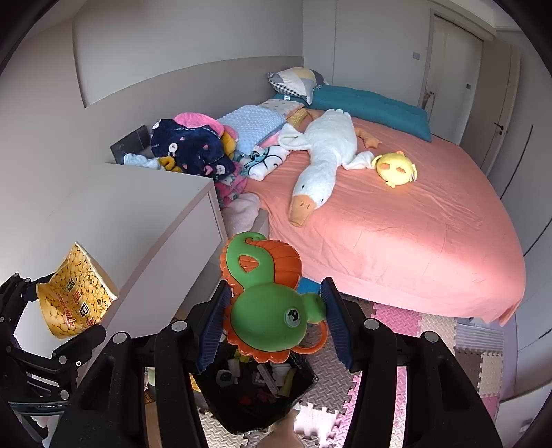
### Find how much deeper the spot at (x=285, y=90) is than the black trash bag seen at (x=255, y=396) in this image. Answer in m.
0.797 meters

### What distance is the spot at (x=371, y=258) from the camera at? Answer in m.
0.754 meters

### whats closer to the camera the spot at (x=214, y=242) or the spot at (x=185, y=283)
The spot at (x=185, y=283)

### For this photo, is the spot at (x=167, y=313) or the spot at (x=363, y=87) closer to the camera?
The spot at (x=167, y=313)

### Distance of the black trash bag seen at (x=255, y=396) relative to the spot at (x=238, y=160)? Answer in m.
0.964 meters

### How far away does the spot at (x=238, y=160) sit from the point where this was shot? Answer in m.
0.807 meters

